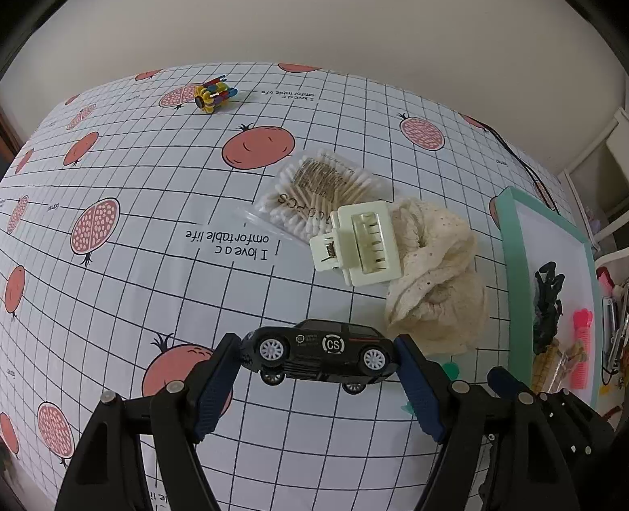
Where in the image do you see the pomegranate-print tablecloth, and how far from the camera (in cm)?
(155, 302), 15.2 cm

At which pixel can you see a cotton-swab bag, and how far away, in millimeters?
(317, 197), 162 millimeters

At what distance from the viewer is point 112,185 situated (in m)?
0.188

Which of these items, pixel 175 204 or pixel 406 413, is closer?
pixel 406 413

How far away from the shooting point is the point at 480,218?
22.0 cm

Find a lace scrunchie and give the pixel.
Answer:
(438, 286)

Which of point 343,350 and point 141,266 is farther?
point 141,266

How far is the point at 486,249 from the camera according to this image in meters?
0.205

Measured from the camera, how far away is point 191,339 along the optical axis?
146 mm

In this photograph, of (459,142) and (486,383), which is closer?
(486,383)

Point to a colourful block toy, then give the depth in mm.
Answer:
[214, 96], 217 mm

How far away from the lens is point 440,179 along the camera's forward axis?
9.15 inches

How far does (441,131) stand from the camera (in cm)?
27.4

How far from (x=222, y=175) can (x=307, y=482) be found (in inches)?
9.87

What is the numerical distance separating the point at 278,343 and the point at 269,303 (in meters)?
0.068

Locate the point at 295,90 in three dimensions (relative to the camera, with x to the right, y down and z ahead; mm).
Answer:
(-25, -213, 268)

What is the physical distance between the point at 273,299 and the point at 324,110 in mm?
224

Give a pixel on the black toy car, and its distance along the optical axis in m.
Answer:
[321, 353], 0.094 m

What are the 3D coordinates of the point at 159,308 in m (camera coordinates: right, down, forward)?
(-0.112, 0.037, 0.151)

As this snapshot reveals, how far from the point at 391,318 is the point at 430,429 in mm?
95

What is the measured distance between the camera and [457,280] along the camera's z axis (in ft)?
0.484

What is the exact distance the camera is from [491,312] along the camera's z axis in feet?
0.586
